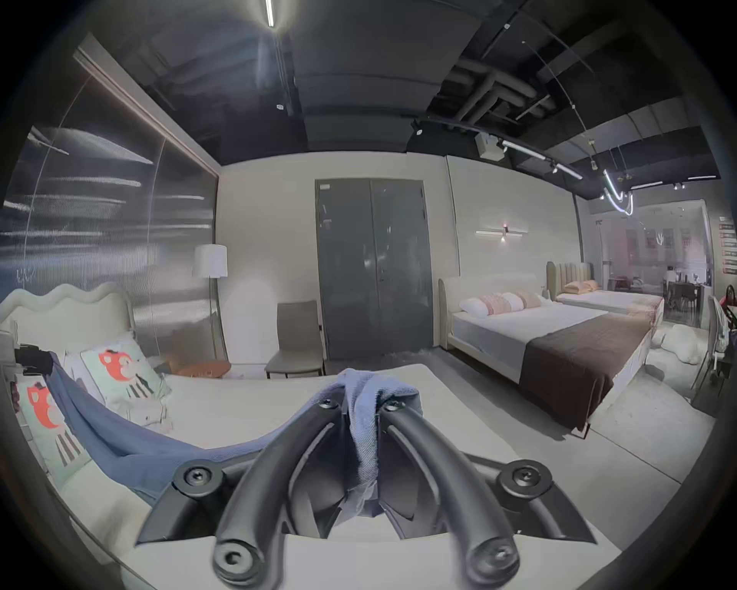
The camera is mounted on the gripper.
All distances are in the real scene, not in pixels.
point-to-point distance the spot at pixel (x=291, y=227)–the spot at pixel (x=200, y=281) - 1.28 meters
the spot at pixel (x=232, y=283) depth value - 2.43 meters
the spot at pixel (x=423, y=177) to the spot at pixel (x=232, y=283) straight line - 2.93 meters
